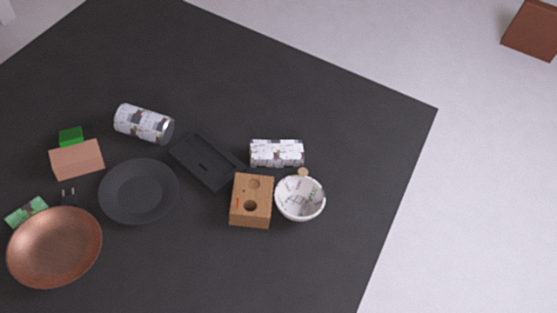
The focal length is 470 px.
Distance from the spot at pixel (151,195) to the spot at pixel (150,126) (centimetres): 15.5
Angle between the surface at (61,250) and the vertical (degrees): 90
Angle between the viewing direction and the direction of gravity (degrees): 36
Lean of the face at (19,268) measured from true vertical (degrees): 47
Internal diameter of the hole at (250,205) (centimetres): 2.9
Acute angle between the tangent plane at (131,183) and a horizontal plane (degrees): 1
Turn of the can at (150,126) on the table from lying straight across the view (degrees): 17
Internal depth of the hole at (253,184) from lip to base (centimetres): 0.6
